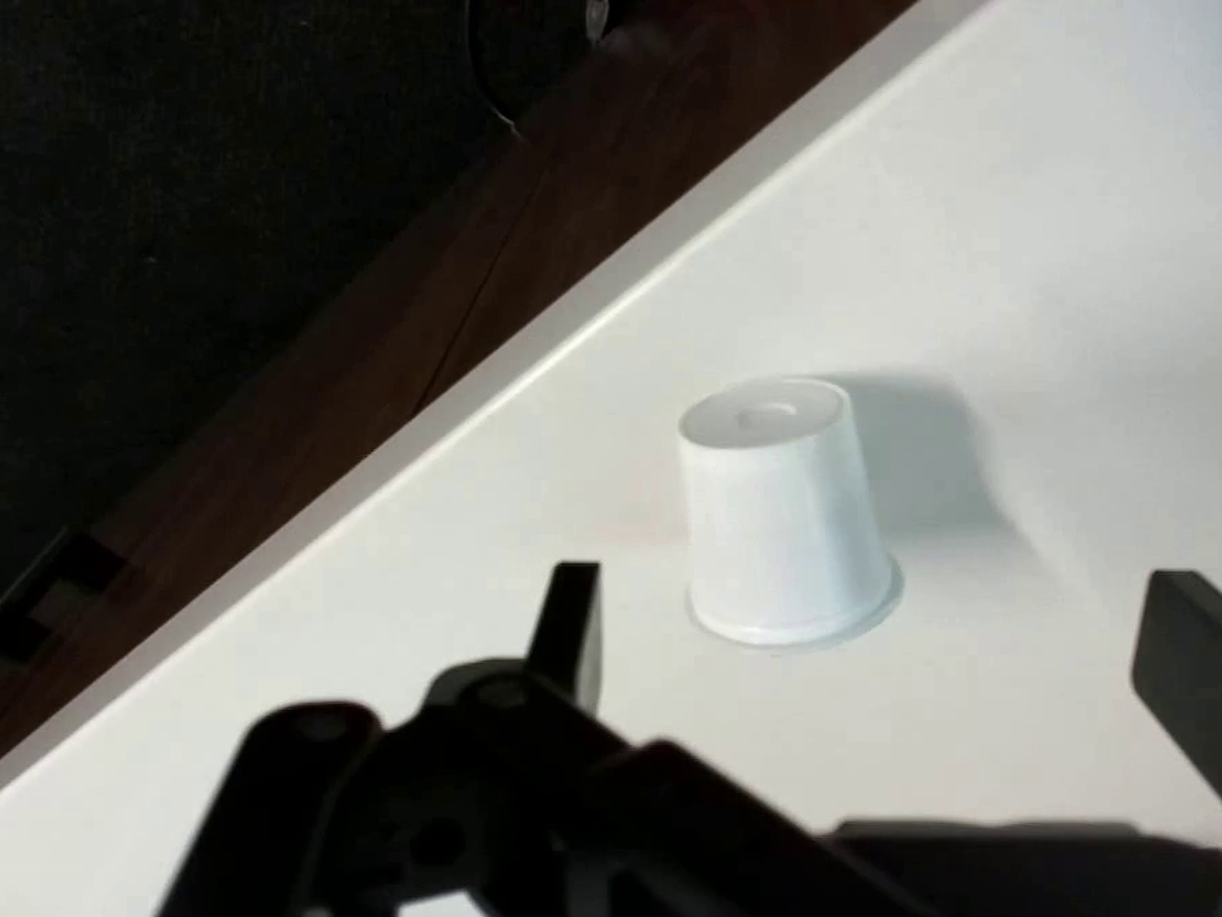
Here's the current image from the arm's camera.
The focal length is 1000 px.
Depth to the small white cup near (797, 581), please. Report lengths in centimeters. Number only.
20.9
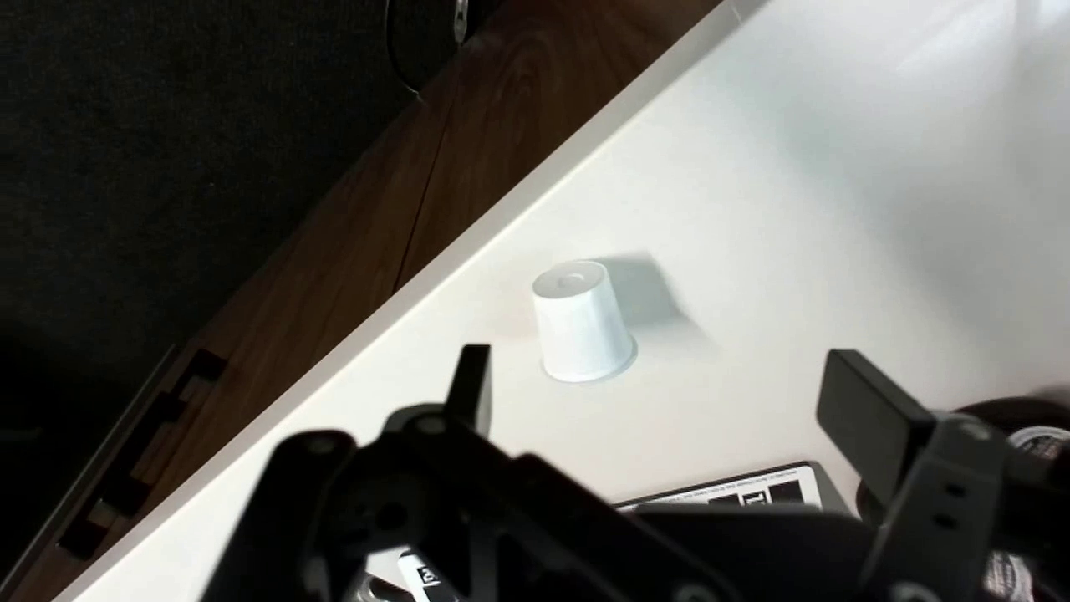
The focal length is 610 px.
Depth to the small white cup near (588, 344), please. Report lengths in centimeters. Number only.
28.8
